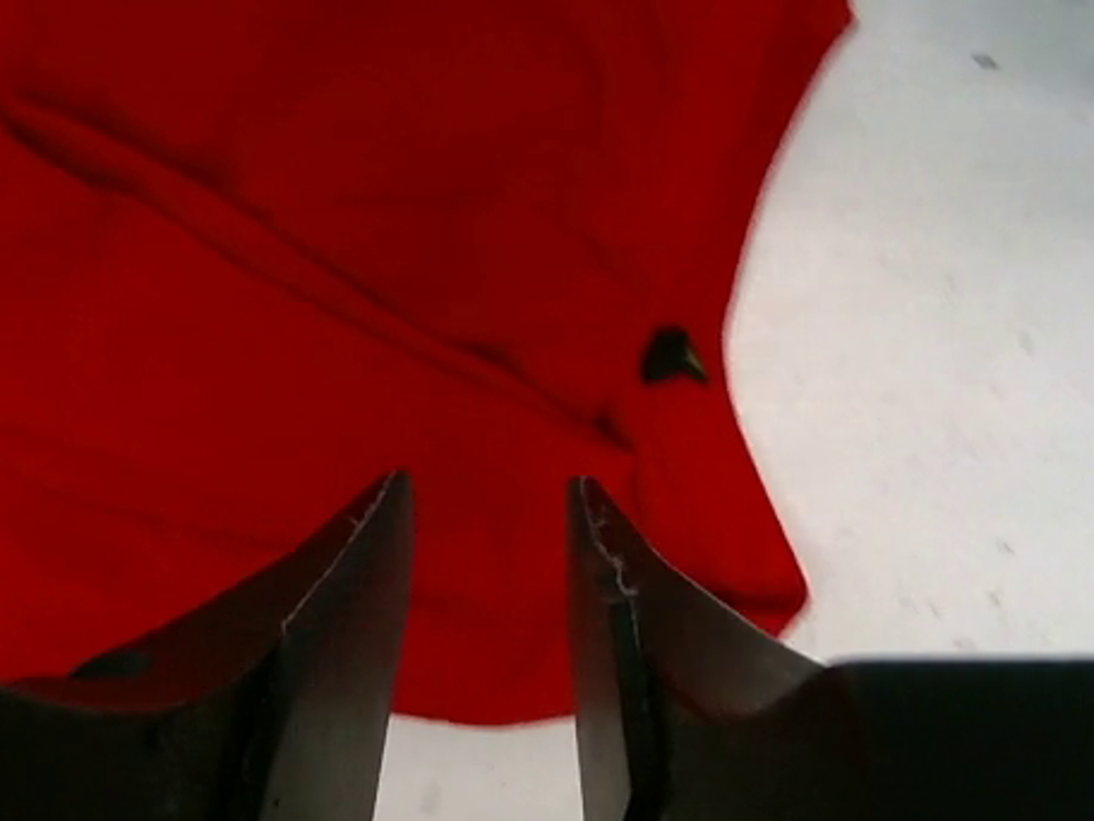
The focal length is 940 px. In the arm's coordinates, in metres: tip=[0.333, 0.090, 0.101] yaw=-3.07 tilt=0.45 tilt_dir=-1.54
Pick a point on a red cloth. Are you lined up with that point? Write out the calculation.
Red cloth: pixel (176, 222)
Going straight down, the gripper lands at: (494, 308)
Offset right in the picture: about -0.072 m
Offset up in the picture: about 0.023 m
Picture right, in the arm's axes = (cos(yaw), sin(yaw)) = (cos(-3.07), sin(-3.07)) = (-0.997, -0.072)
Picture up, in the arm's axes = (-sin(yaw), cos(yaw)) = (0.072, -0.997)
Move = offset right * picture right + offset up * picture up = -0.072 * (-0.997, -0.072) + 0.023 * (0.072, -0.997) = (0.073, -0.018) m
Target = tip + move = (0.333, 0.090) + (0.073, -0.018) = (0.406, 0.072) m
Distance to move = sqrt(0.073^2 + (-0.018)^2) = 0.075 m
Lined up (within 0.02 m)? 0.075 >= 0.02, so no
